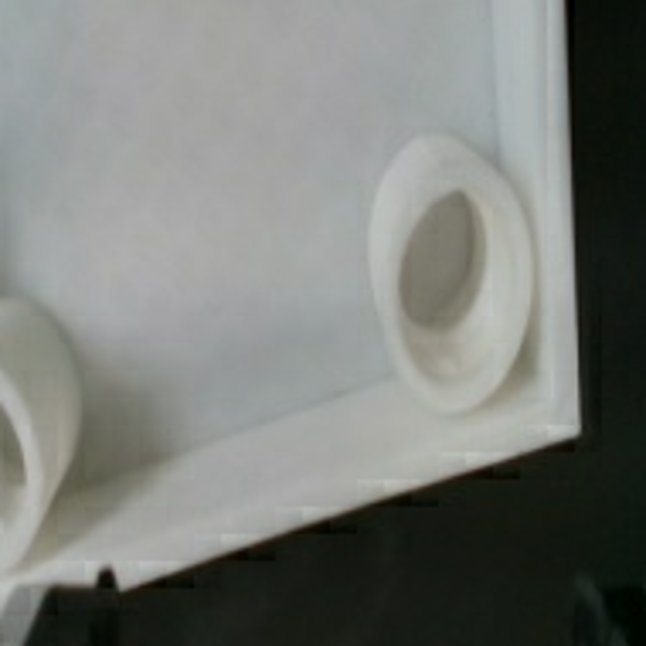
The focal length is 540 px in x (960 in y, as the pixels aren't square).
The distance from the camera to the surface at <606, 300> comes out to 15.3 centimetres.
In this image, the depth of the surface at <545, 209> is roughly 12.8 centimetres.
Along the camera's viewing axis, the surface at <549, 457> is 16.0 centimetres out.
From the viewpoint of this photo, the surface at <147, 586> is 16.3 centimetres away.
